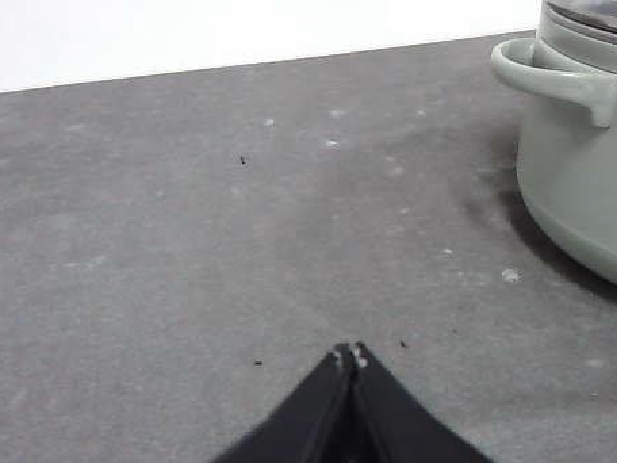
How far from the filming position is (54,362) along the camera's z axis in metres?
0.322

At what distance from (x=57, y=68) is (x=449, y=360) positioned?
0.612 metres

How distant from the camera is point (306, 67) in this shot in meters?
0.726

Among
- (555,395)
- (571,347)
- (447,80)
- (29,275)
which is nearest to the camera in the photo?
(555,395)

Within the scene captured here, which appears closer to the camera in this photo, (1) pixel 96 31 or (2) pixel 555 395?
(2) pixel 555 395

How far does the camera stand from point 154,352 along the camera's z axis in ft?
1.047

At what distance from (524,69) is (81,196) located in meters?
0.341

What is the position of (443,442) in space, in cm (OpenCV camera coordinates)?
(1.9, 3.0, 8.7)

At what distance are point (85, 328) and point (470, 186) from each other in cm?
27.1

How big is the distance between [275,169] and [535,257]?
22.2 cm

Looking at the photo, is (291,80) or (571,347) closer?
(571,347)

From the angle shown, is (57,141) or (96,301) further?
(57,141)

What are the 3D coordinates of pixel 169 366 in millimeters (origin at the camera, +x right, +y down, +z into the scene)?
(-68, 67, 310)

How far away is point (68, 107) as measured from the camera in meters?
0.668

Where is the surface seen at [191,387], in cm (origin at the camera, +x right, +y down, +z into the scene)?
(-5.5, 7.4, 29.5)

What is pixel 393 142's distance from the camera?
0.520 metres

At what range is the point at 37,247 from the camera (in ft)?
1.384

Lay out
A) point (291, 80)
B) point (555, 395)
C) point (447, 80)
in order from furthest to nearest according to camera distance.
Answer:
point (291, 80)
point (447, 80)
point (555, 395)

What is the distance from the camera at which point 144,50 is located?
733 millimetres

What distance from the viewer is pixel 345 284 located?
353 mm

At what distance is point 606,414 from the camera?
254 millimetres

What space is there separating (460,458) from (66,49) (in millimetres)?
739

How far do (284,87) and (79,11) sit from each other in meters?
0.244
